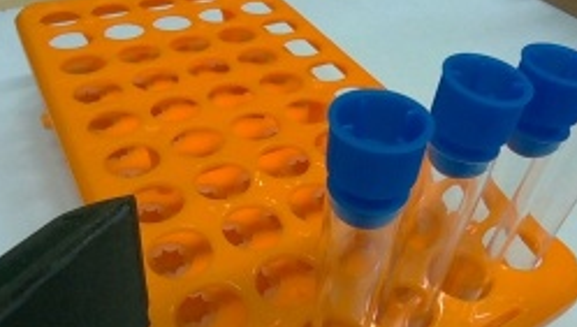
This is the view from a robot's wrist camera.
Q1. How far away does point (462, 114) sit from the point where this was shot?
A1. I'd estimate 8 cm.

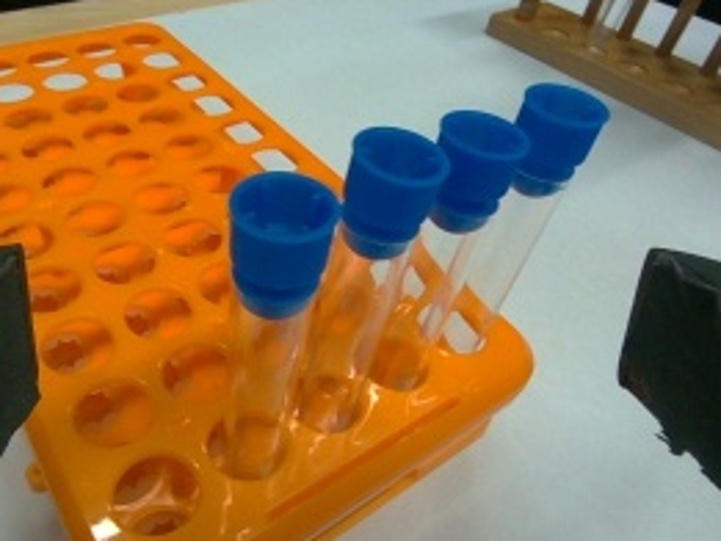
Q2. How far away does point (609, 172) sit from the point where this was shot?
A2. I'd estimate 34 cm.

